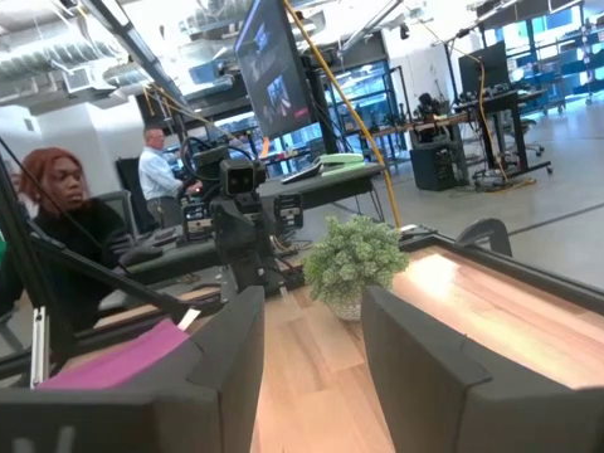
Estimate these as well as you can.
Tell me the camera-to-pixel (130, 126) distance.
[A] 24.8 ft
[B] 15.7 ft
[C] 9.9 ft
[B] 15.7 ft
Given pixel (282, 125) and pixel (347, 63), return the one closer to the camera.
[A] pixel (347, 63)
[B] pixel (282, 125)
[B] pixel (282, 125)
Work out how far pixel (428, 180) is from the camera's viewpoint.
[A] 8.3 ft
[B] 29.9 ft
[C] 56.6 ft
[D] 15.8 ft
[D] 15.8 ft
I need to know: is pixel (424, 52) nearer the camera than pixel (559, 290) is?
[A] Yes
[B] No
[B] No
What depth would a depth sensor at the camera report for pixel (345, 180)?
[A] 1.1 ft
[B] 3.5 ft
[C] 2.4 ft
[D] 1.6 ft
[B] 3.5 ft
